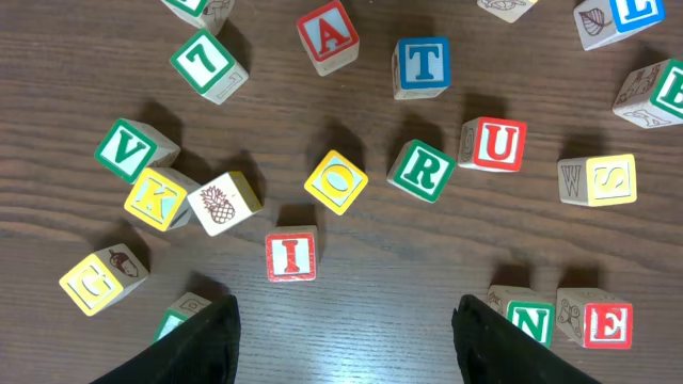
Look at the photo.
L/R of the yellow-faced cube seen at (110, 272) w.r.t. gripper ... left
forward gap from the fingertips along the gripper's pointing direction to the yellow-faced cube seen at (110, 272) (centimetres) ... 9.9
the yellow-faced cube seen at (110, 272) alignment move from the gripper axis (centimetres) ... left: 14.5, down: 6.7
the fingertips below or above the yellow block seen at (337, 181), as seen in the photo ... below
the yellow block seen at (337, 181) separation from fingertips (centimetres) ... 12.2
